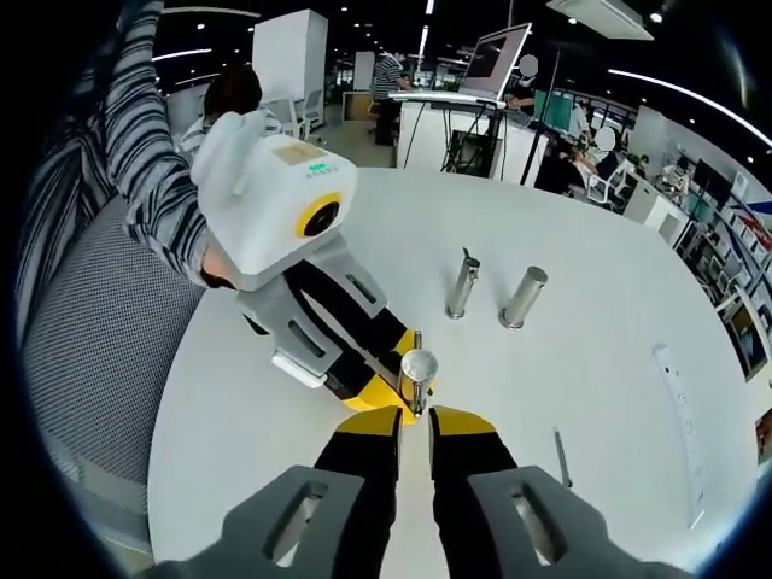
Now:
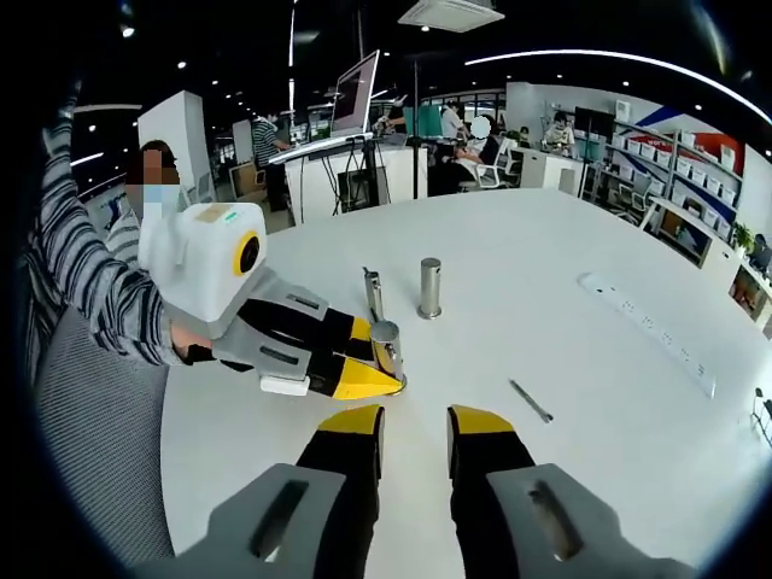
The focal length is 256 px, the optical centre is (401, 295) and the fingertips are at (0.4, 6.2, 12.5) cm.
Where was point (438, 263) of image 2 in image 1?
[544, 278]
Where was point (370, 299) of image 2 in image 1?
[457, 290]
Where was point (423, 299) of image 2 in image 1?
[512, 306]
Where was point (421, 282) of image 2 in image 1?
[518, 288]
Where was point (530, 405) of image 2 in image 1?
[560, 465]
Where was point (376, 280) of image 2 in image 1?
[475, 271]
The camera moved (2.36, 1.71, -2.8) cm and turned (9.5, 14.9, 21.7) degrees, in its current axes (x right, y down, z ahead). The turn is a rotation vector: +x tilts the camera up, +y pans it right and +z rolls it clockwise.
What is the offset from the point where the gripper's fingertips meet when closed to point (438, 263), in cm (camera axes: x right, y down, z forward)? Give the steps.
Same point in image 1: (544, 278)
Lens distortion: too large to triangulate
Depth: about 24.1 cm
Right of the camera = (x - centre x) * depth / focal length = (438 - 401) * 24.1 / 256 = 3.5 cm
Down from the camera = (y - centre y) * depth / focal length = (263 - 295) * 24.1 / 256 = -3.0 cm
Offset = (right, down, depth) - fingertips = (3.5, -3.0, 24.1) - (0.4, 6.2, 12.5) = (3.1, -9.2, 11.6) cm
Would the fingertips close on that exact spot? no
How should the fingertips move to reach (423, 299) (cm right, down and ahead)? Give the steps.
Same point in image 1: (512, 306)
Lens distortion: too large to triangulate
Depth: about 26.5 cm
Right of the camera = (x - centre x) * depth / focal length = (423 - 401) * 26.5 / 256 = 2.3 cm
Down from the camera = (y - centre y) * depth / focal length = (299 - 295) * 26.5 / 256 = 0.4 cm
Offset = (right, down, depth) - fingertips = (2.3, 0.4, 26.5) - (0.4, 6.2, 12.5) = (1.9, -5.8, 14.0) cm
Would the fingertips close on that exact spot? no
